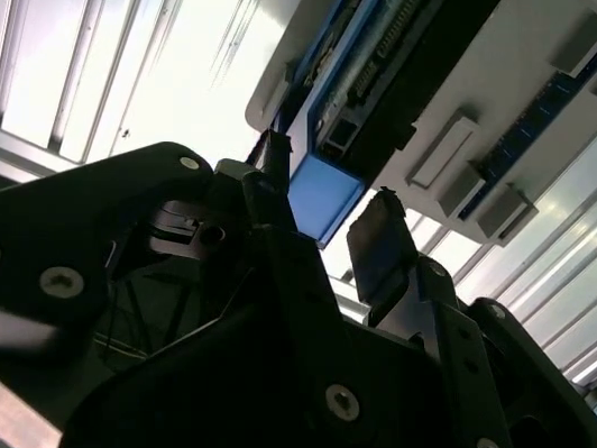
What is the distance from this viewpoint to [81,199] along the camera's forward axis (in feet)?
0.261

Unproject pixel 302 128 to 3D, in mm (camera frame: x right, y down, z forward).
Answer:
(1, -34, 158)

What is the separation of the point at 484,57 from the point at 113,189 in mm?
248

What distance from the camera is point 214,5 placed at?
256 mm

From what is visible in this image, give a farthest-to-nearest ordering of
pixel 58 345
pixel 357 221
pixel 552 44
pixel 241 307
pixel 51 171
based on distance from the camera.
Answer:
pixel 51 171 → pixel 552 44 → pixel 357 221 → pixel 241 307 → pixel 58 345

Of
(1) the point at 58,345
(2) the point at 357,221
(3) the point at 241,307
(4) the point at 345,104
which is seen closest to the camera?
(1) the point at 58,345

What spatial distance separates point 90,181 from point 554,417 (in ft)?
0.344

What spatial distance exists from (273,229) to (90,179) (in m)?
0.037

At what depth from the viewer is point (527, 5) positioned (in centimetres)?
24.7

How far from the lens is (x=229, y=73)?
277 mm

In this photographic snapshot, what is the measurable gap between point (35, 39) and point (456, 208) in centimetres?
28.6

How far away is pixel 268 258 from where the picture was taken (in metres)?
0.085

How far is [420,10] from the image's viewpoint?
0.117 metres

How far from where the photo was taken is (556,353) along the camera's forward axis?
0.409 metres

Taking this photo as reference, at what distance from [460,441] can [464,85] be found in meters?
0.248

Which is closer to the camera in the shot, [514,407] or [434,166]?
[514,407]

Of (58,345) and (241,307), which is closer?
(58,345)

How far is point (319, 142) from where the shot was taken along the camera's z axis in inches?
5.43

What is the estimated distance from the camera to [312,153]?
0.452 ft

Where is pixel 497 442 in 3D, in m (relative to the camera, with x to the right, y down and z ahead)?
(0.031, 0.035, 0.071)

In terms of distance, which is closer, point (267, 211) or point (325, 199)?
point (267, 211)

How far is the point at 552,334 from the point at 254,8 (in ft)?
1.200

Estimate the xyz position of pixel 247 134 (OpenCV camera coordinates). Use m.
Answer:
(-0.034, -0.061, 0.299)
